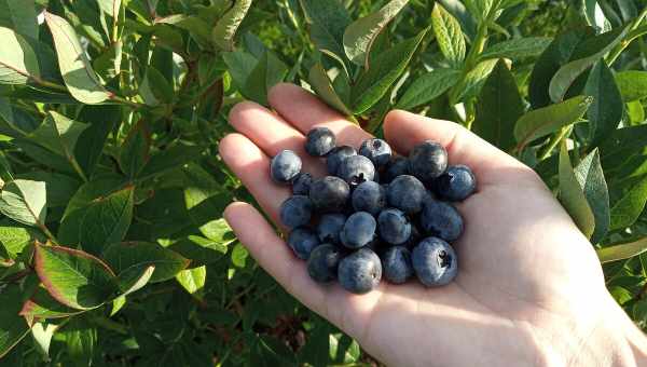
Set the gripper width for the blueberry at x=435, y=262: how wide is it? 1.6 centimetres
